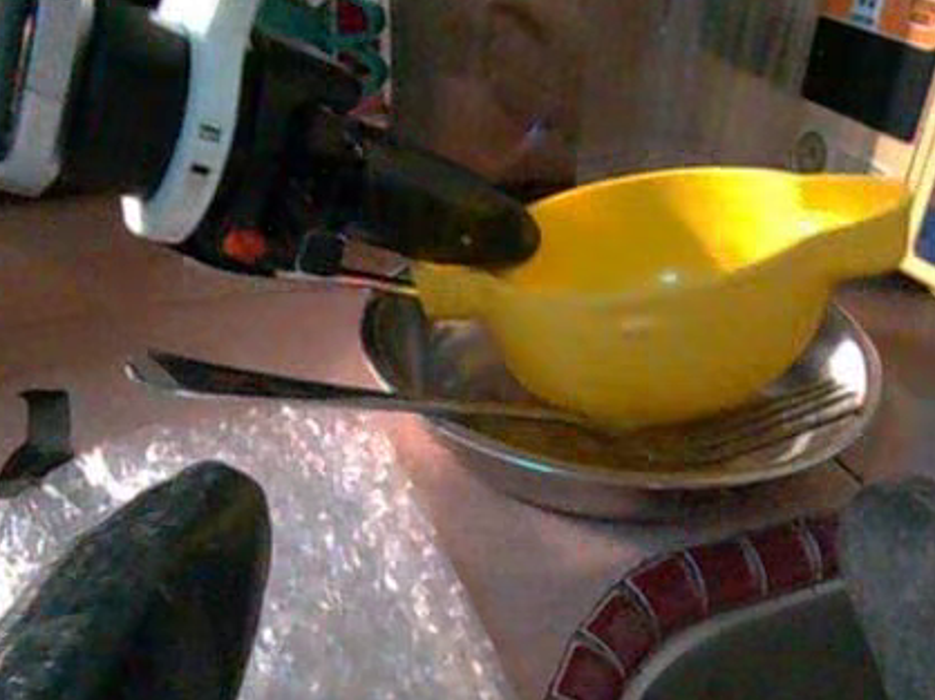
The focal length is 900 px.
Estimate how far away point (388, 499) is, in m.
0.235
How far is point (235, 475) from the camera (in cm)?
9.7
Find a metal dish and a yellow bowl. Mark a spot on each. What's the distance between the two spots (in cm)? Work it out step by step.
Metal dish: at (567, 470), depth ≈ 24.0 cm
Yellow bowl: at (627, 347), depth ≈ 23.8 cm
Gap across the image ≈ 3.6 cm
Depth gap = 24.0 − 23.8 = 0.2 cm
Total distance = √(gap across the image² + depth gap²) = √(3.6² + 0.2²) = 3.6 cm
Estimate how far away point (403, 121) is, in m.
0.470
